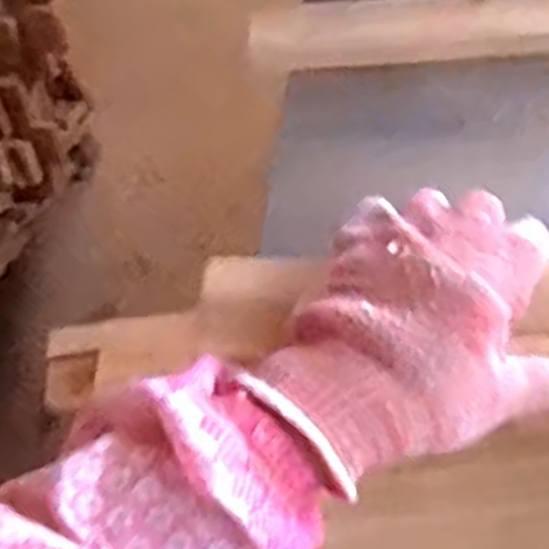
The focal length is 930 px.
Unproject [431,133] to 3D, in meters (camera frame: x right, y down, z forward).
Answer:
(0.111, -0.099, 0.664)

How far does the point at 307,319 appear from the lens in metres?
0.389

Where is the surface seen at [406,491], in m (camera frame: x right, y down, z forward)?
(0.072, 0.119, 0.498)

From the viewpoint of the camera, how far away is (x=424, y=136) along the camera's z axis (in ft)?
2.174

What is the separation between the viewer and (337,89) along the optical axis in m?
0.702

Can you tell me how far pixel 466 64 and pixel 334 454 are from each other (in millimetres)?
428

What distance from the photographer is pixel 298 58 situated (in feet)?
2.372

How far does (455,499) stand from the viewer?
0.497 m

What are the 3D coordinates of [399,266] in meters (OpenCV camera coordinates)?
(0.051, -0.003, 0.380)

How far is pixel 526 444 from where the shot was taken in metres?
0.494

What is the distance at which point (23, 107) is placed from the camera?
164.0 cm

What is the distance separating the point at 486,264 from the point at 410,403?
0.064 m

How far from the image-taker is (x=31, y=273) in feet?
5.665

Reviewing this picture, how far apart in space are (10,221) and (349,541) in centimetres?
127.5

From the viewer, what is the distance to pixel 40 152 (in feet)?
5.444

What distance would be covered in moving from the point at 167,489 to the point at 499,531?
0.225 metres
